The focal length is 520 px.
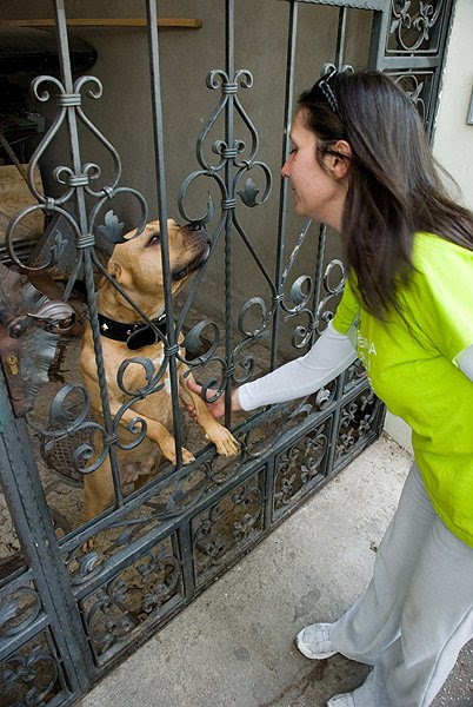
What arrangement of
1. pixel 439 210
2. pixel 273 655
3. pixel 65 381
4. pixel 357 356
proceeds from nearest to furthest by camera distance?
pixel 439 210
pixel 357 356
pixel 273 655
pixel 65 381

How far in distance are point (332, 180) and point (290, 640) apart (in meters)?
1.80

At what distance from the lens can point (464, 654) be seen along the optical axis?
2049 mm

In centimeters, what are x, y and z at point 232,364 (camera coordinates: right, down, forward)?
(-2, 4, 191)

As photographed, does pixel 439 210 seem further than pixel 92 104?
No

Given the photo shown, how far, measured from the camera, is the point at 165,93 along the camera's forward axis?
401 cm

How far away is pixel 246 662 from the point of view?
2014 millimetres

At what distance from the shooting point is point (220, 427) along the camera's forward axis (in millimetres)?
2049

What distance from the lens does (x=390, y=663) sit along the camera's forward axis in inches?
68.7

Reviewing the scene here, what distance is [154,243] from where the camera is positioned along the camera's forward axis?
5.56 feet

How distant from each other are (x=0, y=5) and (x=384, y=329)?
647 centimetres

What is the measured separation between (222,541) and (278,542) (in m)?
0.29

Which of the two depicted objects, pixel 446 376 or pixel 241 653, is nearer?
pixel 446 376

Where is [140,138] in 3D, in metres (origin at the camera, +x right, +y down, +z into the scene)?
(-0.83, -1.87, 4.48)

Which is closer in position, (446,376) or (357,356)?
(446,376)

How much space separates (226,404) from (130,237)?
2.64 ft

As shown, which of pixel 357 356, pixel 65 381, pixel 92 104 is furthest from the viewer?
pixel 92 104

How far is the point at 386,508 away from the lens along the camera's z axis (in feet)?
8.77

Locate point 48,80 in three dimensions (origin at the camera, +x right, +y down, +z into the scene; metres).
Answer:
(-0.37, -0.54, 1.02)

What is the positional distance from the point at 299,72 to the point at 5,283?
2.52 metres

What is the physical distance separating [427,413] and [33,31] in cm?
476

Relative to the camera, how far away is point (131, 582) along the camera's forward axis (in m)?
2.35

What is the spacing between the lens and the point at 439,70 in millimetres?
2270
